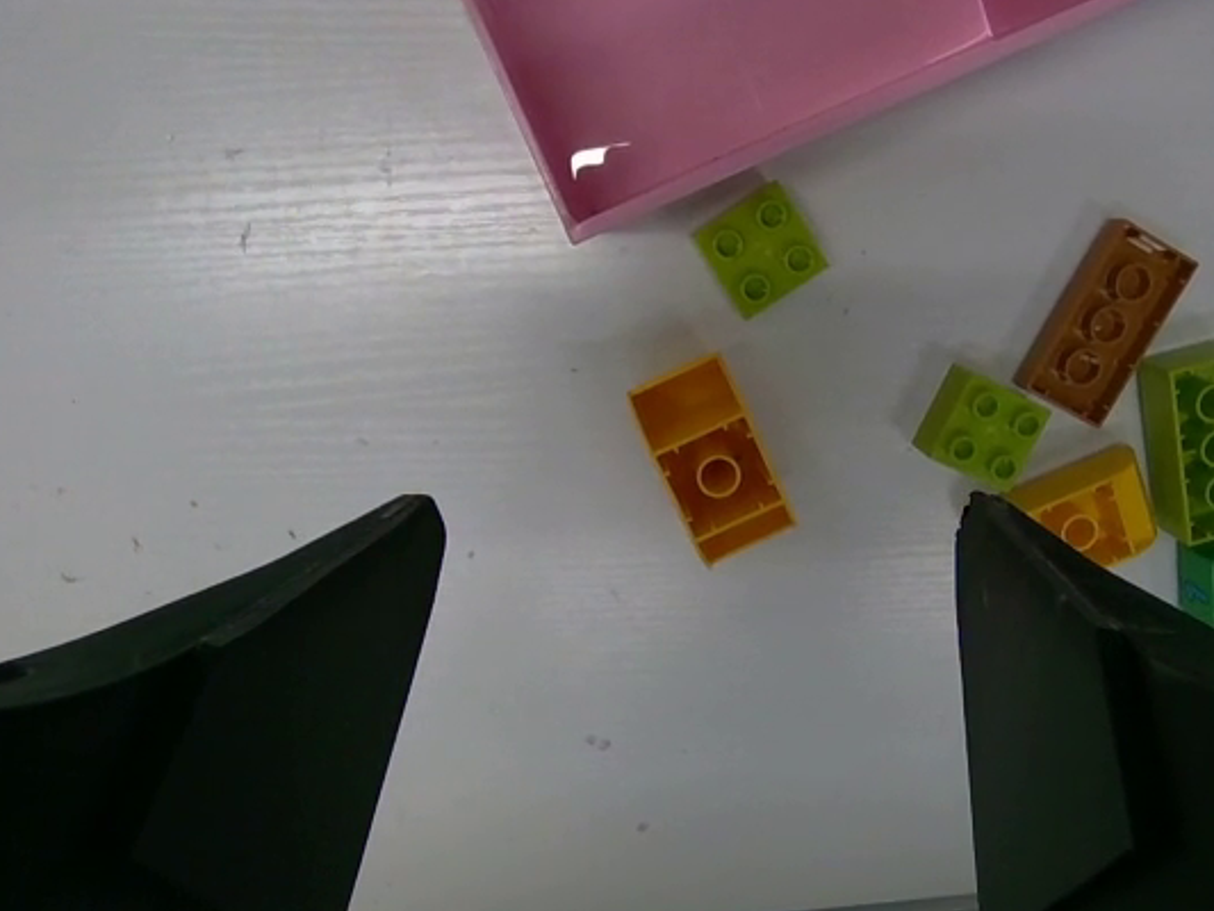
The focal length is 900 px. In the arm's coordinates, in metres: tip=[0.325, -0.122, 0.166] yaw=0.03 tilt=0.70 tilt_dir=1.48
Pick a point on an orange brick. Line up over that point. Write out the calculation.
Orange brick: pixel (1105, 319)
Going straight down, the gripper lands at: (638, 396)
Offset right in the image ≈ 0.160 m
Offset up in the image ≈ 0.022 m
Image right, in the arm's axes = (cos(yaw), sin(yaw)) = (cos(0.03), sin(0.03)) = (1.000, 0.030)
Image up, in the arm's axes = (-sin(yaw), cos(yaw)) = (-0.030, 1.000)
Move = offset right × image right + offset up × image up = 0.160 × (1.000, 0.030) + 0.022 × (-0.030, 1.000) = (0.159, 0.027) m
New position = tip + move = (0.325, -0.122) + (0.159, 0.027) = (0.484, -0.095) m
Length of the move = √(0.159² + 0.027²) = 0.161 m
Lined up before moving (within 0.02 m)? 0.161 ≥ 0.02, so no
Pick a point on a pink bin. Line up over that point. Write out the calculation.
Pink bin: pixel (686, 19)
Going straight down, the gripper lands at: (638, 396)
Offset right in the image ≈ 0.016 m
Offset up in the image ≈ 0.114 m
Image right, in the arm's axes = (cos(yaw), sin(yaw)) = (cos(0.03), sin(0.03)) = (1.000, 0.030)
Image up, in the arm's axes = (-sin(yaw), cos(yaw)) = (-0.030, 1.000)
Move = offset right × image right + offset up × image up = 0.016 × (1.000, 0.030) + 0.114 × (-0.030, 1.000) = (0.013, 0.114) m
New position = tip + move = (0.325, -0.122) + (0.013, 0.114) = (0.338, -0.008) m
Length of the move = √(0.013² + 0.114²) = 0.115 m
Lined up before moving (within 0.02 m)? 0.115 ≥ 0.02, so no
